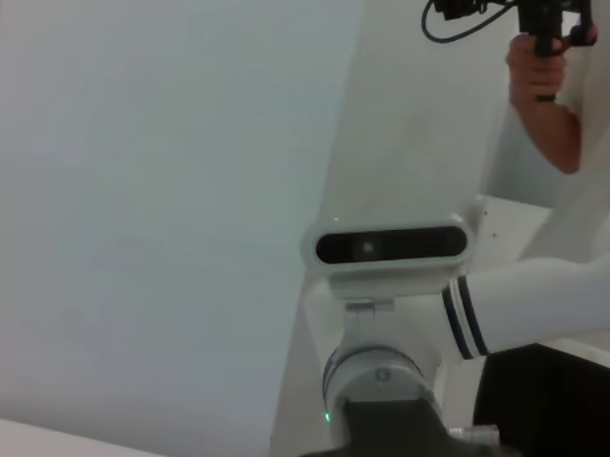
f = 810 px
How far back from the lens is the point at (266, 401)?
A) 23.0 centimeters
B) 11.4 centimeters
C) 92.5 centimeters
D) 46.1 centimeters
C) 92.5 centimeters
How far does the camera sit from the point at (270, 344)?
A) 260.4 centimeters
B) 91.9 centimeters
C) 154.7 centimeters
B) 91.9 centimeters
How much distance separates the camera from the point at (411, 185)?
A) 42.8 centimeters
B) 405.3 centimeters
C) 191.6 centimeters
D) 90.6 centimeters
C) 191.6 centimeters
